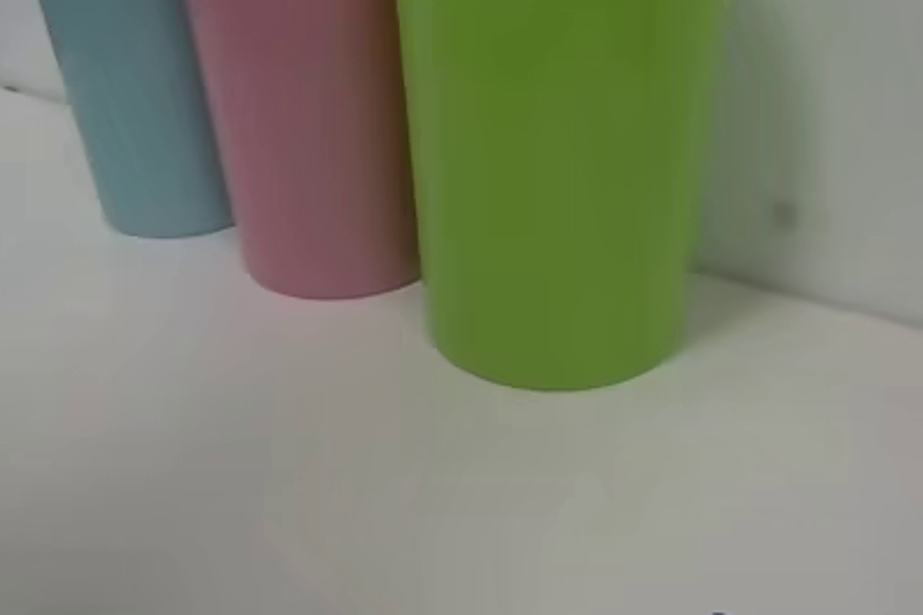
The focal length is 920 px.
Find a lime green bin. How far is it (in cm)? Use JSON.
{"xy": [559, 92], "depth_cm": 39.9}
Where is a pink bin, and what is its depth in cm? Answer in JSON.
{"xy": [293, 29], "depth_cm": 49.1}
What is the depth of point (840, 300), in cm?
53.2
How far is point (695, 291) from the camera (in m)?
0.563
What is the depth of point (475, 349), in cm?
50.4
